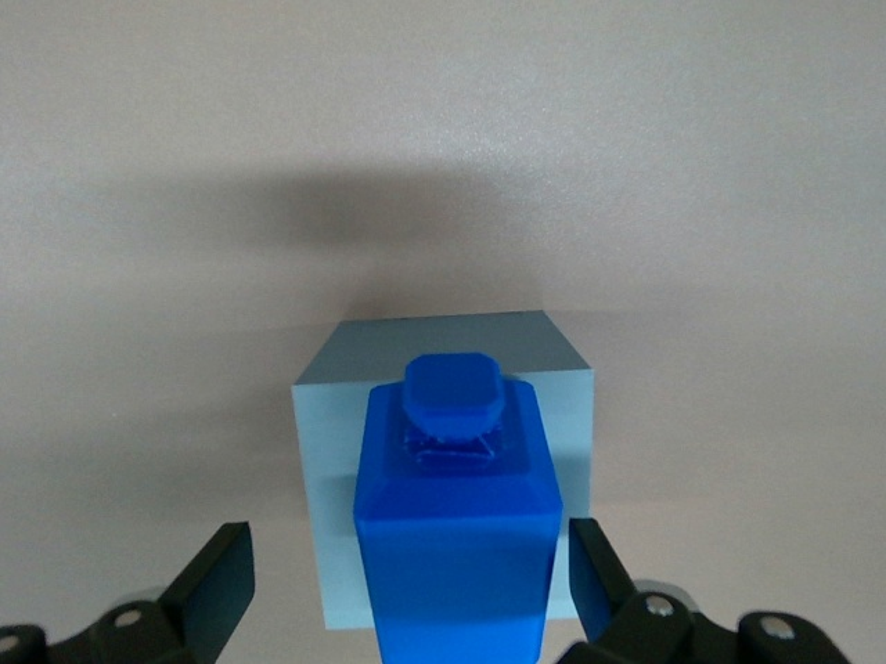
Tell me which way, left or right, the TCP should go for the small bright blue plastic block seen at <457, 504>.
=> Going by the photo, right.
